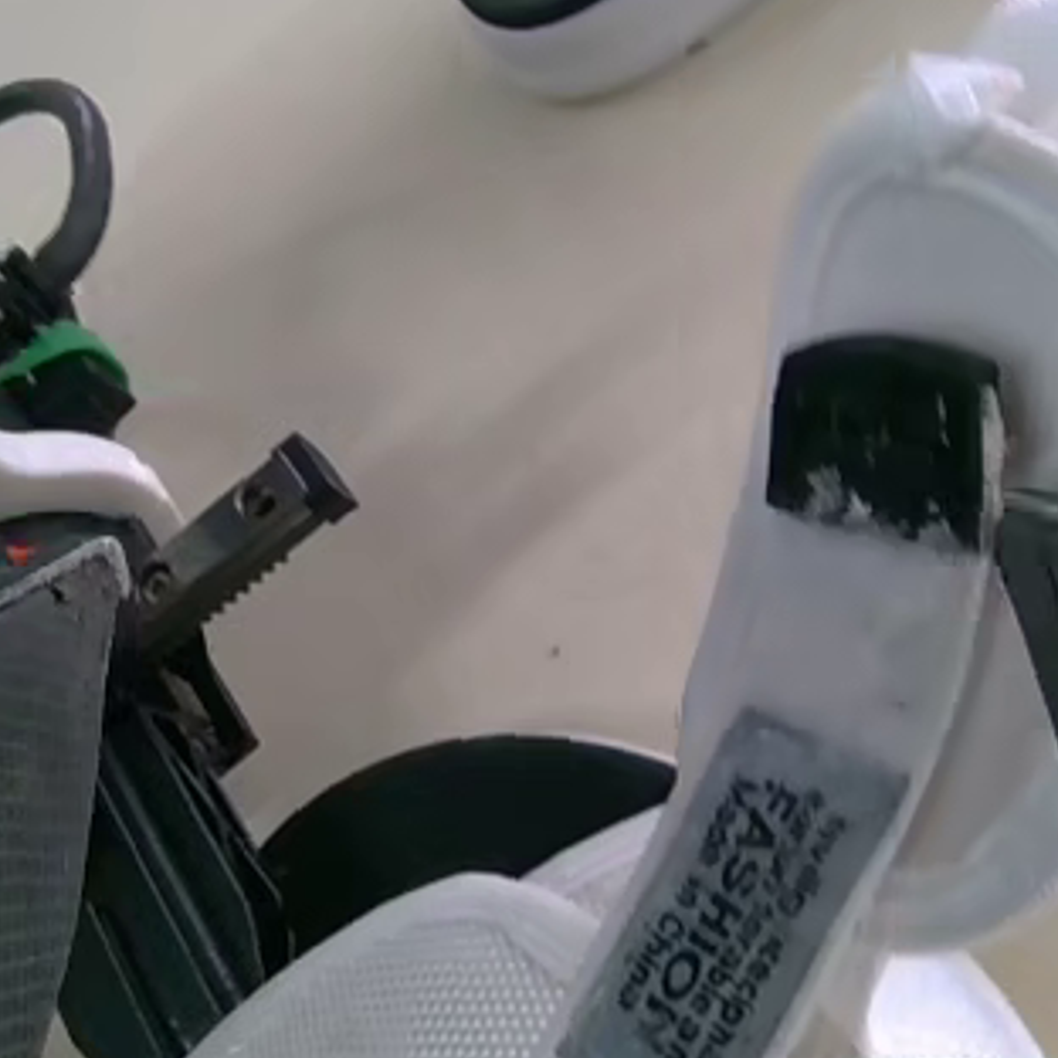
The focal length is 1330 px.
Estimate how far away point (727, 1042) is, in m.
0.111
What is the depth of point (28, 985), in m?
0.081
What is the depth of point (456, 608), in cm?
24.5
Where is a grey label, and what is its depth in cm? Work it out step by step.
Pixel: (788, 815)
Endpoints: (641, 893), (804, 978)
Span in pixels = √((804 − 641)² + (978 − 893)²) = 184 px
Real span ≈ 1.6 cm
Distance = focal length × real span ÷ span in pixels = 1330 × 1.6 ÷ 184 = 11.6 cm
